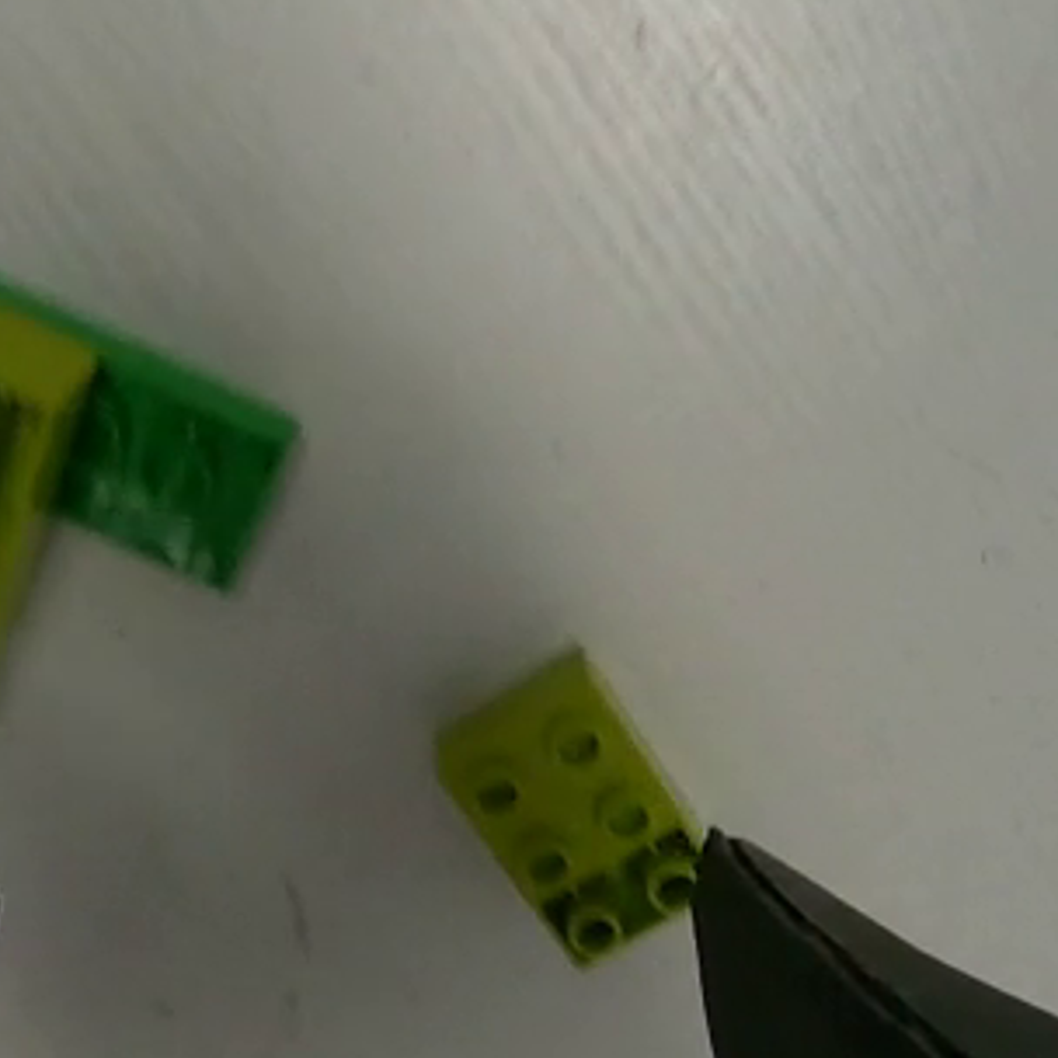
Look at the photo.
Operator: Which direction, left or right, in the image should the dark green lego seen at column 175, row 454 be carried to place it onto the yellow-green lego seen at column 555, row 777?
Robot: Right.
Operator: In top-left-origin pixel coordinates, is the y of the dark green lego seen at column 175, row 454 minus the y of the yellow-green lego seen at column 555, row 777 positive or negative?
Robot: Negative.
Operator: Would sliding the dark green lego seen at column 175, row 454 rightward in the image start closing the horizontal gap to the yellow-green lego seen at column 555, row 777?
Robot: Yes.
